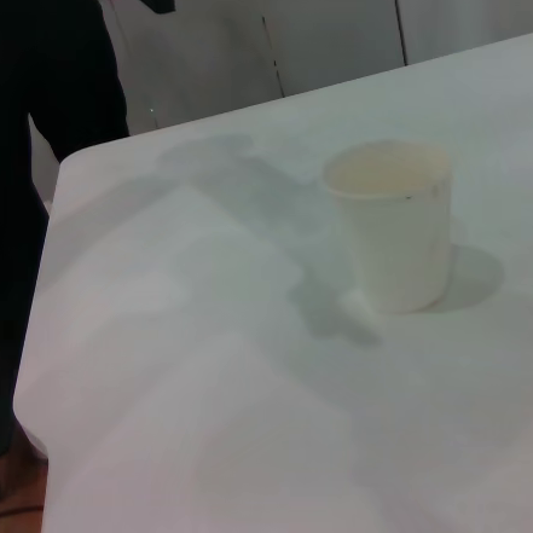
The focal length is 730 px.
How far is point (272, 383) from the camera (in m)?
0.389
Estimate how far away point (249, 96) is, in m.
1.937
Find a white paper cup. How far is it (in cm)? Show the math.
Location: (392, 260)
Edges: (387, 142), (387, 312)
Span in pixels = 312 - 142 = 170 px
Real span ≈ 10.1 cm
Distance from the camera = focal length · real span / span in pixels = 730 · 10.1 / 170 = 43.4 cm
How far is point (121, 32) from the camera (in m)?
1.783
